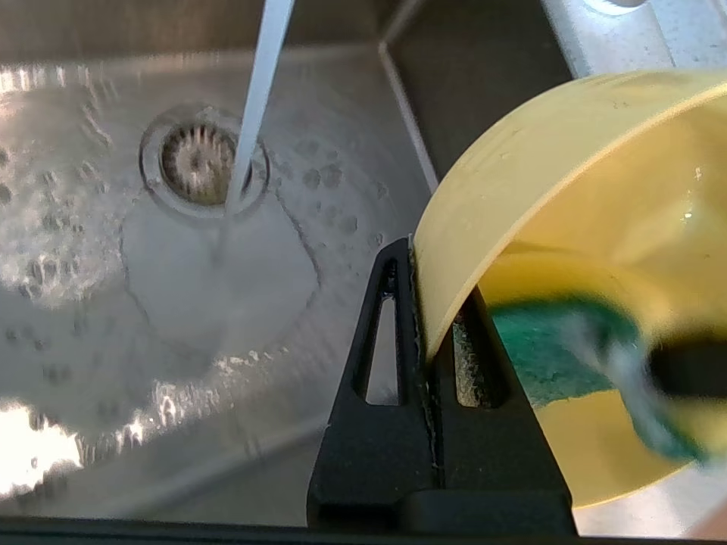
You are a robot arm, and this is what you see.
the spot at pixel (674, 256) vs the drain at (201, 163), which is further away The drain at (201, 163) is the more distant one.
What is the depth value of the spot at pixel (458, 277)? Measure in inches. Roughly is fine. The depth is 4 in.
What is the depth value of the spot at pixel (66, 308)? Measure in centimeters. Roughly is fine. 40 cm or so.
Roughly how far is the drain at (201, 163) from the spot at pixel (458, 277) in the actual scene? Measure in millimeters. About 427 mm, straight-line.
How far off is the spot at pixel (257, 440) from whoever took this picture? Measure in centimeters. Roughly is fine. I'd estimate 42 cm.
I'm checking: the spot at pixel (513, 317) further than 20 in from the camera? no
